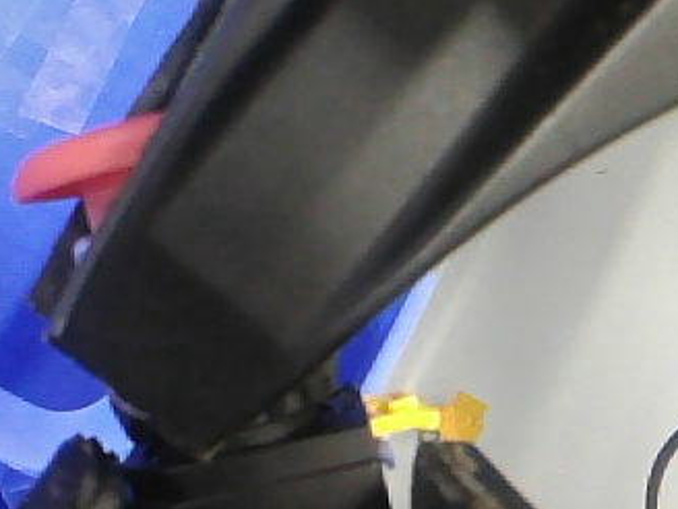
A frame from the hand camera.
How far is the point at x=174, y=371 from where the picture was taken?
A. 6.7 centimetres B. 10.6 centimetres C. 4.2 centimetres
B.

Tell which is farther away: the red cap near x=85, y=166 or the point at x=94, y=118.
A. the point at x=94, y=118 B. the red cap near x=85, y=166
A.

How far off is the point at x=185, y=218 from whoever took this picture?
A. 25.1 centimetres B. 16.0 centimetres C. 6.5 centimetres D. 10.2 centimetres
D.

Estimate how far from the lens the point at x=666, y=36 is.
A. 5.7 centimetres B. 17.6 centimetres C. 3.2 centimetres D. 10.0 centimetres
D.

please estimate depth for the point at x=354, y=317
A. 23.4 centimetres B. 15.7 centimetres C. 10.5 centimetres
C.

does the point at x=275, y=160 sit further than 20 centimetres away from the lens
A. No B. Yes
A.

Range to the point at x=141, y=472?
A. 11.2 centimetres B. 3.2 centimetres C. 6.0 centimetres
A.

